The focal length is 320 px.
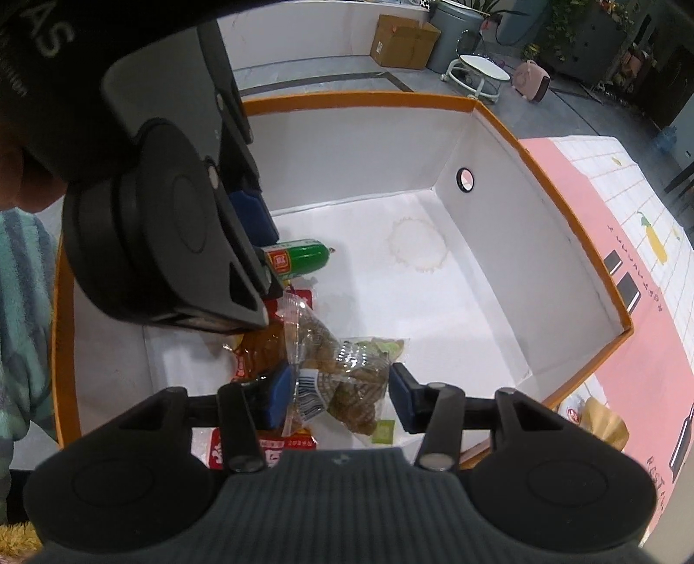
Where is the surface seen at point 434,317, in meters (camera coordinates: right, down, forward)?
(0.074, 0.019, 0.254)

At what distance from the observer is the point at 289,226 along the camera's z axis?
0.270m

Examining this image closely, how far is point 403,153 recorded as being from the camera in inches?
10.02

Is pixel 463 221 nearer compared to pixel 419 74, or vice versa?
pixel 463 221

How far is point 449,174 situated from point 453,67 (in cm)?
141.3

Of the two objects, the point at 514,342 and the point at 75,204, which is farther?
the point at 514,342

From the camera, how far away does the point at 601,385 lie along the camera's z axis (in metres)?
0.252

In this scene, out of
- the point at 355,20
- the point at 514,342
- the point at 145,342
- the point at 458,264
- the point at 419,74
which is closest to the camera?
the point at 145,342

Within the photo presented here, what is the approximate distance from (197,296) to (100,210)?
1.08 inches

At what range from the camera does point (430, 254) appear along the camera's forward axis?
28.0 centimetres

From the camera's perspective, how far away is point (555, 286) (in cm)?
20.2

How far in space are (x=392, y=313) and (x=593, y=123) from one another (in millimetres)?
2700

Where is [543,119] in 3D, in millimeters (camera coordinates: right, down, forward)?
(1132, -975, 1377)

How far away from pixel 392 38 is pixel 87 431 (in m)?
1.621

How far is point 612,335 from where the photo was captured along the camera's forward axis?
155 mm

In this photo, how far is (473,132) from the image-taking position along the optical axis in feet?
0.771

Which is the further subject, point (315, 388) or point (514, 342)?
point (514, 342)

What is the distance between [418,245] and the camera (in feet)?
0.927

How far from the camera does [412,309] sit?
0.254 m

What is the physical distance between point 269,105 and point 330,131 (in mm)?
51

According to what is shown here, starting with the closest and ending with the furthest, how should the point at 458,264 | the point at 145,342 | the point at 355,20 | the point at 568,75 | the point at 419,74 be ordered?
the point at 145,342 → the point at 458,264 → the point at 355,20 → the point at 419,74 → the point at 568,75

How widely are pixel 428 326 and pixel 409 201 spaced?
0.128 meters

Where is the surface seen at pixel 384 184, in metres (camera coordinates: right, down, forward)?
(0.039, -0.100, 0.288)
